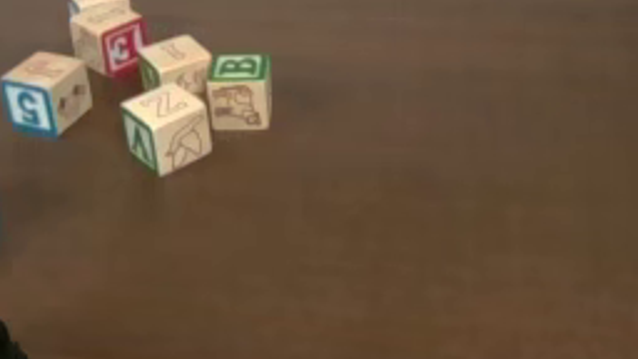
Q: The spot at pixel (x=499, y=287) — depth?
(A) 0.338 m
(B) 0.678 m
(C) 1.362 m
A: (A) 0.338 m
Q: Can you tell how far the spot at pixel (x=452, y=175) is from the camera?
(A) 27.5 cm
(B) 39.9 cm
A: (B) 39.9 cm
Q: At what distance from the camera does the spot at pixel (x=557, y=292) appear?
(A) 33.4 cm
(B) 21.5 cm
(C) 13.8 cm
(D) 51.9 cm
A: (A) 33.4 cm
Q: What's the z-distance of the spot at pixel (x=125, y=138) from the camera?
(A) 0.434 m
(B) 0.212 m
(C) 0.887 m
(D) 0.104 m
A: (A) 0.434 m
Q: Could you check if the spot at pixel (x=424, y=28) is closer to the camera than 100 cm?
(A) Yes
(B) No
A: (A) Yes
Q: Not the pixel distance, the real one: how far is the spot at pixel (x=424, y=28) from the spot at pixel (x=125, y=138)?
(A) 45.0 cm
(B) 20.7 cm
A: (B) 20.7 cm
